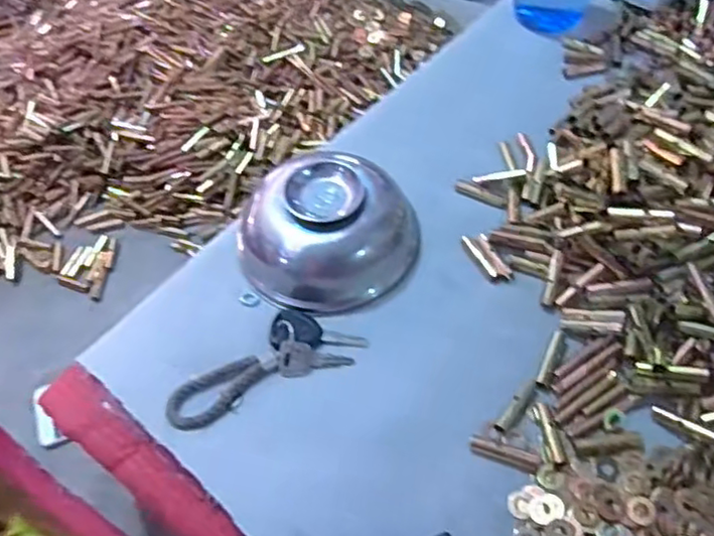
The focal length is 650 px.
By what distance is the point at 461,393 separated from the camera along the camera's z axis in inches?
17.21

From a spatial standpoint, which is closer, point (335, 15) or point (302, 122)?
point (302, 122)

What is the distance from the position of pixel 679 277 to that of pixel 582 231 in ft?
0.24

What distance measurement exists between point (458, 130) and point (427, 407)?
265 millimetres

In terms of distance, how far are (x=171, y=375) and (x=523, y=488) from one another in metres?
0.24

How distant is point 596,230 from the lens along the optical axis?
0.47 meters

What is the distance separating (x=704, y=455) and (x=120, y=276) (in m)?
0.64

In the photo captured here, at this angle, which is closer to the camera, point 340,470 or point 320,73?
point 340,470

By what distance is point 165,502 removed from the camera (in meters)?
0.42

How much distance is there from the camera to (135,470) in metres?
0.43

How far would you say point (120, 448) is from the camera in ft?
1.44

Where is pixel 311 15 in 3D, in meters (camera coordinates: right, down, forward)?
(-0.070, -0.394, 1.017)

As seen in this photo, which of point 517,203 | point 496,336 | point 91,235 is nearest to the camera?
point 496,336

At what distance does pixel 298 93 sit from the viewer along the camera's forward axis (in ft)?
2.86

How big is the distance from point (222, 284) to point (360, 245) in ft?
0.36

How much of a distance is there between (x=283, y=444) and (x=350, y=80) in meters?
0.63

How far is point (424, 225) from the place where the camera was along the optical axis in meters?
0.53

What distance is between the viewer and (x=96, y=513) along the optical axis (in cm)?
61.0

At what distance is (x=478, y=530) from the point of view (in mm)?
383

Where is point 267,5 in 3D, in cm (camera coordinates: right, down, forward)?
(-14.0, -41.3, 102.7)

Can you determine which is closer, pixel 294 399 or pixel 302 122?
pixel 294 399

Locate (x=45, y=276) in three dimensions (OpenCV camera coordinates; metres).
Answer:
(-0.370, 0.010, 0.788)

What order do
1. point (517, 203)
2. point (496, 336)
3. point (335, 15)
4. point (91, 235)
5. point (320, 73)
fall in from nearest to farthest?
1. point (496, 336)
2. point (517, 203)
3. point (91, 235)
4. point (320, 73)
5. point (335, 15)
